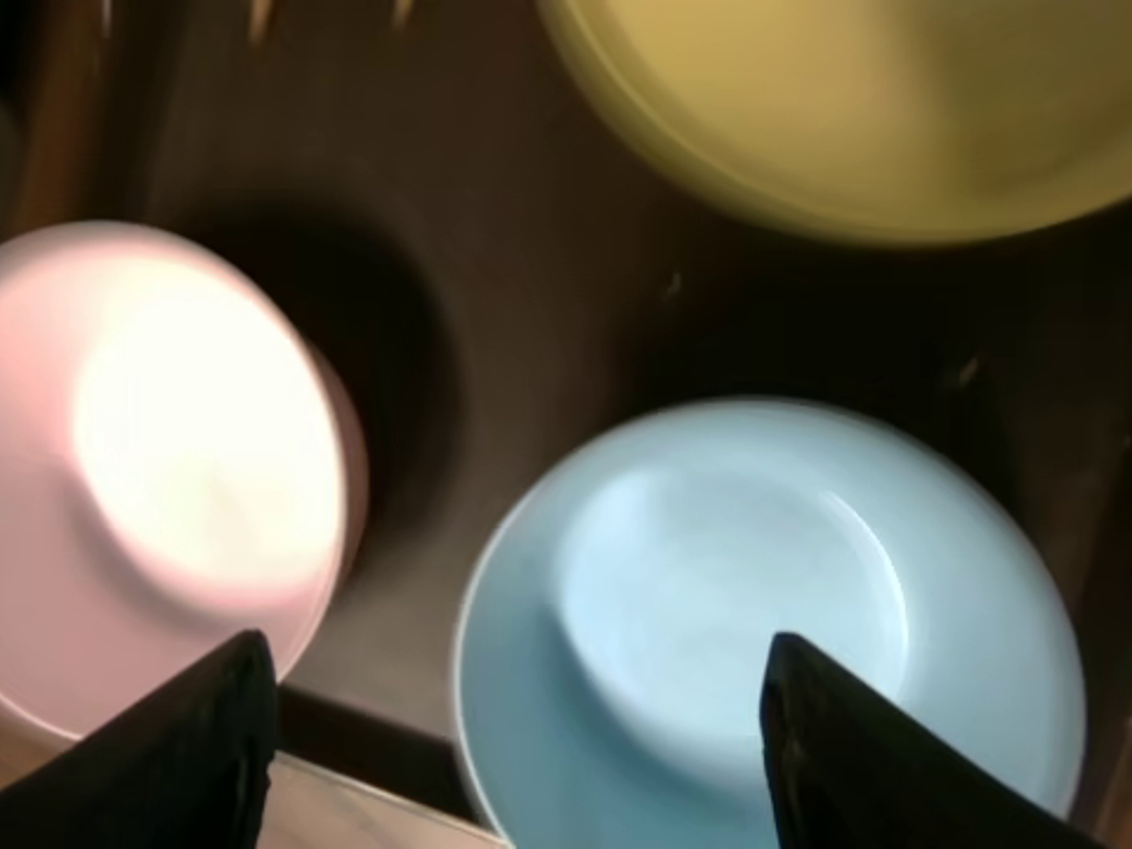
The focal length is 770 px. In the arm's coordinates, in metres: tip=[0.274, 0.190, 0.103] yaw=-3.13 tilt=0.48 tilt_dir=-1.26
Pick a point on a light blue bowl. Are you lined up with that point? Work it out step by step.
Light blue bowl: at (748, 520)
Spot straight below the gripper: (575, 563)
Gap right in the picture ≈ 0.045 m
Gap up in the picture ≈ 0.012 m
Picture right, in the arm's axes = (cos(yaw), sin(yaw)) = (cos(-3.13), sin(-3.13)) = (-1.000, -0.012)
Picture up, in the arm's axes = (-sin(yaw), cos(yaw)) = (0.012, -1.000)
Move = gap right × picture right + gap up × picture up = 0.045 × (-1.000, -0.012) + 0.012 × (0.012, -1.000) = (-0.045, -0.013) m
Target = tip + move = (0.274, 0.190) + (-0.045, -0.013) = (0.229, 0.177) m
Distance to move = √((-0.045)² + (-0.013)²) = 0.047 m
Lined up (within 0.02 m)? 0.047 ≥ 0.02, so no
